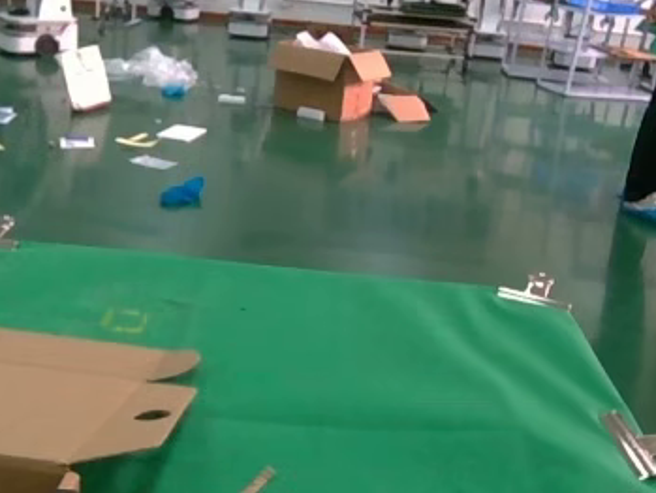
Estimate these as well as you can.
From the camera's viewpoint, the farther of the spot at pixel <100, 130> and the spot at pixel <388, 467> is the spot at pixel <100, 130>.
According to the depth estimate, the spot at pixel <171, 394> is 0.5 metres from the camera.
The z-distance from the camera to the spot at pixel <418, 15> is 6.1 metres.
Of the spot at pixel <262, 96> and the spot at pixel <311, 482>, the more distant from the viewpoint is the spot at pixel <262, 96>.
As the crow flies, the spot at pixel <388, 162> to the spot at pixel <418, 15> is 2.8 metres.
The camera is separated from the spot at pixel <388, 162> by 3.8 metres.
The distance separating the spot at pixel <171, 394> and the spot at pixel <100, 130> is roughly 3.5 metres.
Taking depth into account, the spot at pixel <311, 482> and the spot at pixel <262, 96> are 4.4 metres apart.
